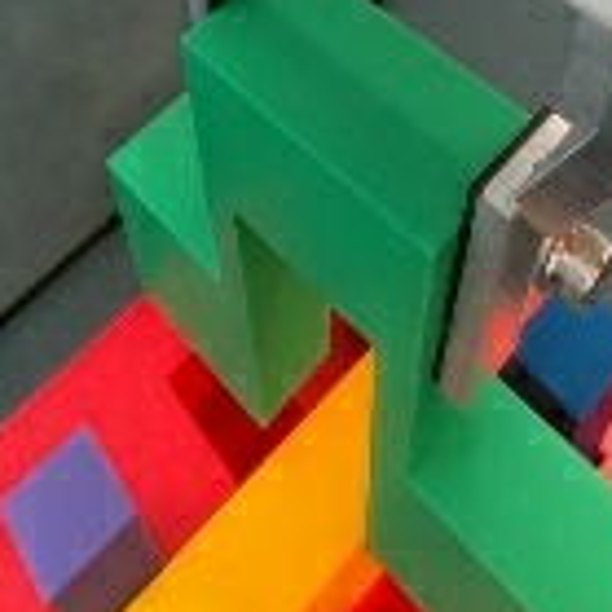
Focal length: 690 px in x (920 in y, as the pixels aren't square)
[request] depth check: the surface at <314, 63> beyond the surface at <512, 416>?
[reply] No
[request] How much greater is the camera distance to the surface at <495, 63> than to the surface at <424, 81>, in cm? Leave out the unit.
[reply] 29.4
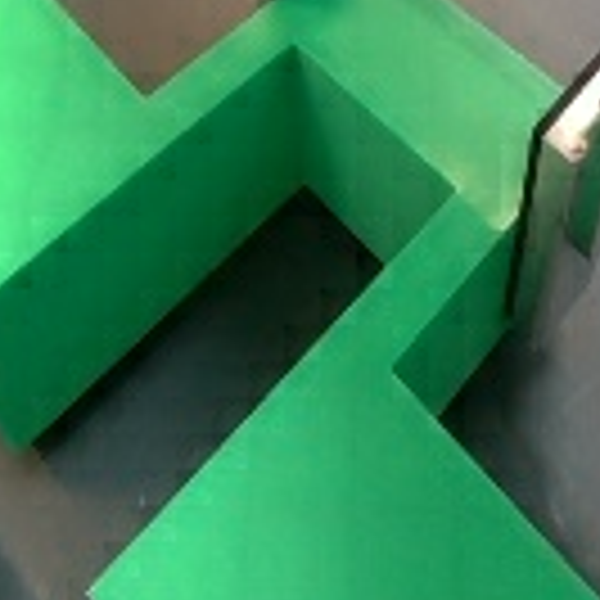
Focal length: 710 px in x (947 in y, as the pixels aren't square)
[request] depth check: the surface at <579, 173> beyond the surface at <236, 83>?
[reply] No
[request] How much greater is the camera distance to the surface at <196, 390> than to the surface at <241, 516>, in cm? Leave out the unit.
[reply] 4.0
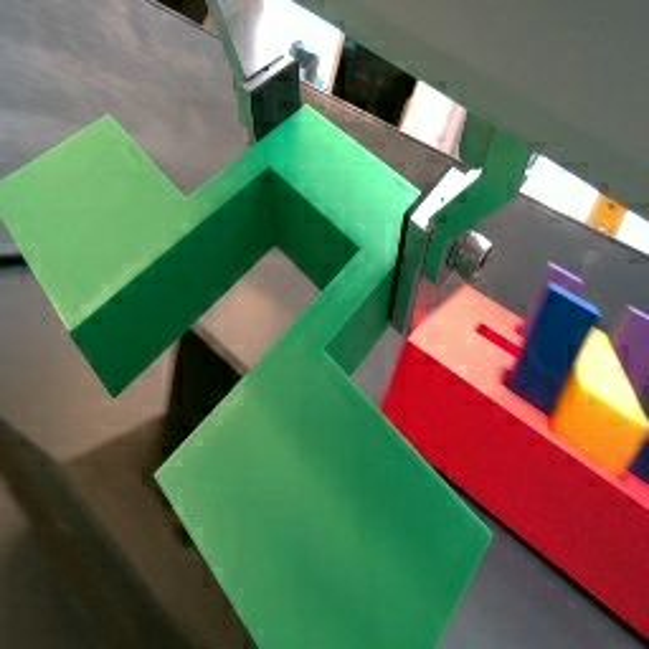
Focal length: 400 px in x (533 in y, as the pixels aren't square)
[request] depth check: the surface at <394, 196> beyond the surface at <140, 482>?
[reply] No
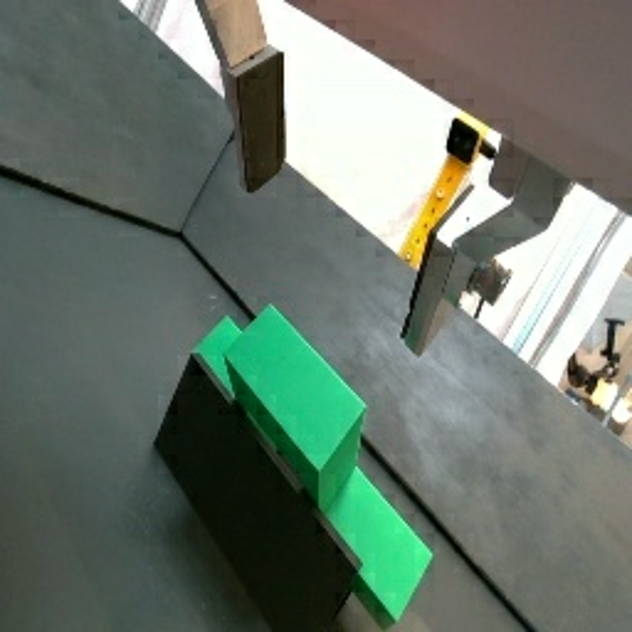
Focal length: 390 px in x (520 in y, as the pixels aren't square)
[request] depth check: the surface at <220, 507> beyond the surface at <107, 223>?
[reply] No
